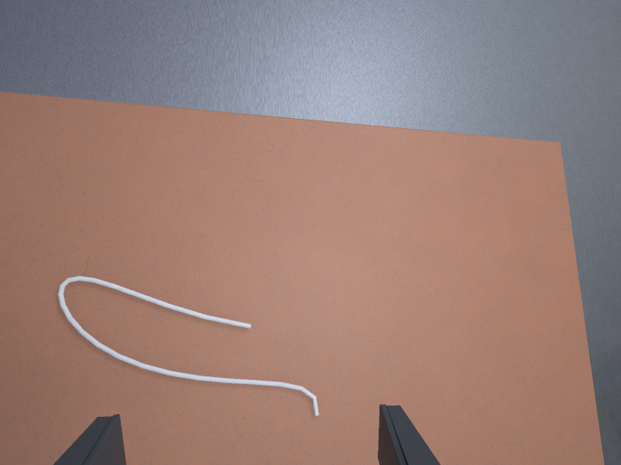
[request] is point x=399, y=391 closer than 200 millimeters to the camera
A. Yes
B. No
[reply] B. No
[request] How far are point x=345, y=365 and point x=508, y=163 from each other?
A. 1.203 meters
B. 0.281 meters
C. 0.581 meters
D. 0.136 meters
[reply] B. 0.281 meters
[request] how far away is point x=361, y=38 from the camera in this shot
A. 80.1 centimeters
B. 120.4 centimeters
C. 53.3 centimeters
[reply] B. 120.4 centimeters
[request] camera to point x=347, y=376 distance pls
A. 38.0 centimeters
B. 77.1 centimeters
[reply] A. 38.0 centimeters
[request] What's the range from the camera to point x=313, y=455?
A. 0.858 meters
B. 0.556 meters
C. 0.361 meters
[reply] C. 0.361 meters
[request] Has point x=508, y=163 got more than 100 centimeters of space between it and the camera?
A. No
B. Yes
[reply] A. No
